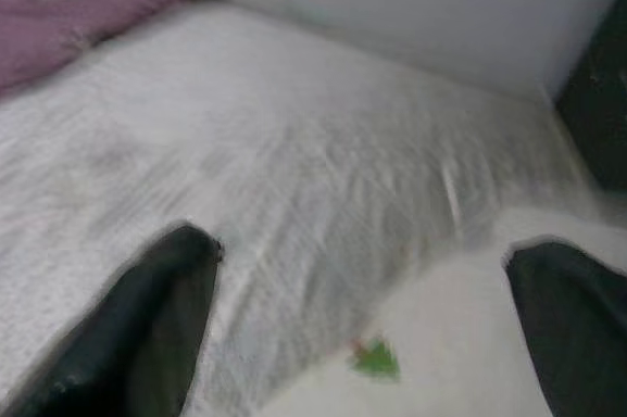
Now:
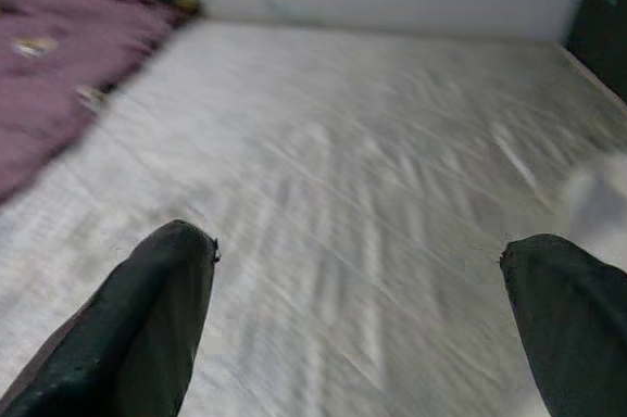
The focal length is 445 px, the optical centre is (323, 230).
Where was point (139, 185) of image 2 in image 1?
[92, 127]
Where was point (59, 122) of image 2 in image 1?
[45, 57]
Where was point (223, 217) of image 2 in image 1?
[152, 172]
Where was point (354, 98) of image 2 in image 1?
[327, 104]
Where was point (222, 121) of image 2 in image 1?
[195, 93]
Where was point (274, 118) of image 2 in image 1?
[243, 103]
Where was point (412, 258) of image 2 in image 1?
[304, 248]
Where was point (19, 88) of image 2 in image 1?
[23, 20]
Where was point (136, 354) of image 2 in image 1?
on the gripper
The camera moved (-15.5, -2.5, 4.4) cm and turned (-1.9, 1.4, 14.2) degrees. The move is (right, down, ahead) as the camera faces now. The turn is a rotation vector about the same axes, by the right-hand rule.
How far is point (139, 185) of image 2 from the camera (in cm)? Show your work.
In image 1: (92, 127)
Lens distortion: small
Without the rotation = (92, 127) rotated by (1.9, -1.4, -14.2) degrees = (56, 173)
Disparity in x = 56 - 139 = -83 px
Pixels from centre = 56 - 323 = -267 px
Depth = (focal length * move right - pixels from centre * move ahead) / disparity = (445 * (-15.5) - (-267) * 4.4) / (-83) = (-6897.5 - (-1174.8)) / (-83) = -5722.7 / (-83) = 68.9 cm
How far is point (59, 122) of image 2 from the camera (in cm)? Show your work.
In image 1: (45, 57)
Lens distortion: small
Without the rotation = (45, 57) rotated by (1.9, -1.4, -14.2) degrees = (-10, 114)
Disparity in x = -10 - 59 = -69 px
Pixels from centre = -10 - 323 = -333 px
Depth = (focal length * move right - pixels from centre * move ahead) / disparity = (445 * (-15.5) - (-333) * 4.4) / (-69) = (-6897.5 - (-1465.2)) / (-69) = -5432.3 / (-69) = 78.7 cm
